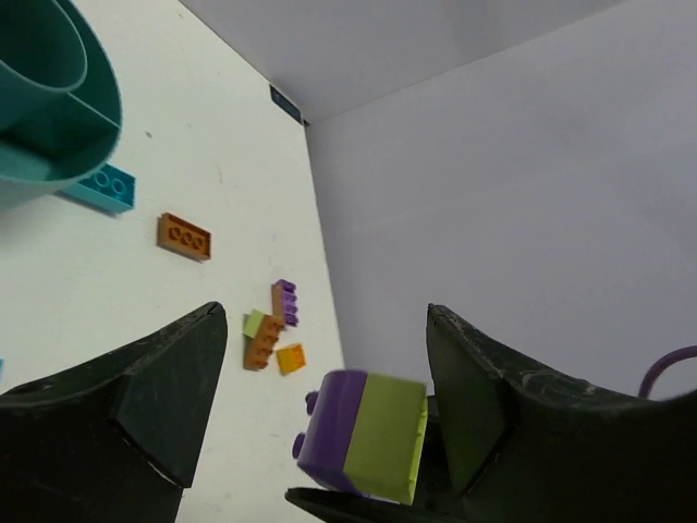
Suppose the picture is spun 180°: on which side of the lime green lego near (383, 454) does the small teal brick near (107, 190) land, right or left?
right

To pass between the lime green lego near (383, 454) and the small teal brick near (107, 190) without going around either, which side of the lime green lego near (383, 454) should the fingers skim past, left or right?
left

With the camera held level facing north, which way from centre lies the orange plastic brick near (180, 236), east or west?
west

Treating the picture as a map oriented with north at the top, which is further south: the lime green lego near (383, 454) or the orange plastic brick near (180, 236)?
the lime green lego

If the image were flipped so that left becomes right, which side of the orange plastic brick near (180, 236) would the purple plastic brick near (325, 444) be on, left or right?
left

